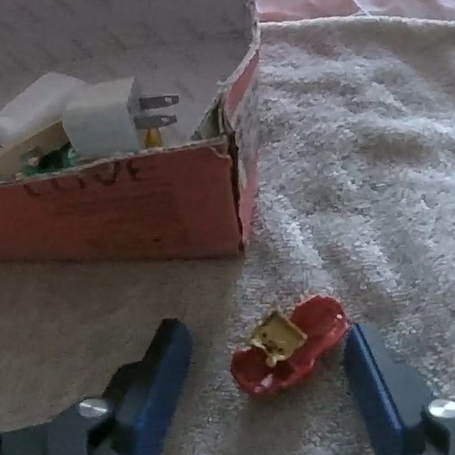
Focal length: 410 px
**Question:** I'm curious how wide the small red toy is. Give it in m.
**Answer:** 0.021 metres

